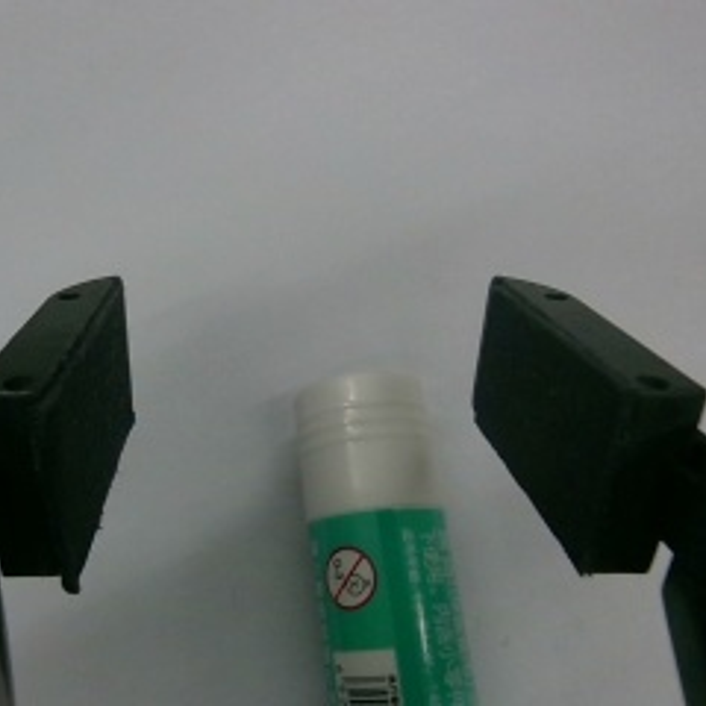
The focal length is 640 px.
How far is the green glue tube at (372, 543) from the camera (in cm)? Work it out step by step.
Actual span ≈ 2.3 cm
Edges: (313, 551), (444, 535)
Span in the image = √((444 - 313)² + (551 - 535)²) = 132 px
Depth = focal length × actual span / span in the image = 640 × 2.3 / 132 = 11.2 cm
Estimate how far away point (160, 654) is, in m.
0.125
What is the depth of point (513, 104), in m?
0.172
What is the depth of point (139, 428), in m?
0.143
